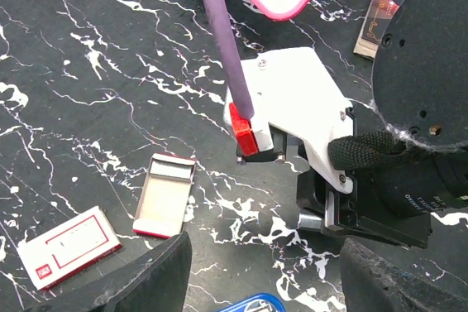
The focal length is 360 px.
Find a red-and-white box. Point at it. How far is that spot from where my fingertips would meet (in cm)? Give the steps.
Where the fingertips would meet: at (262, 244), depth ≈ 14.9 cm
Red-and-white box: at (69, 247), depth ≈ 28.4 cm
Forward = object depth − fingertip depth = 28.4 − 14.9 = 13.5 cm
Right of the fingertips ≈ -15.7 cm
Down from the fingertips ≈ 1.9 cm
Distance = √(forward² + right² + down²) = √(13.5² + (-15.7)² + 1.9²) = 20.8 cm
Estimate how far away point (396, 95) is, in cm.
11.5
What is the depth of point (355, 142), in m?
0.176
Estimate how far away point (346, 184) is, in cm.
18.9
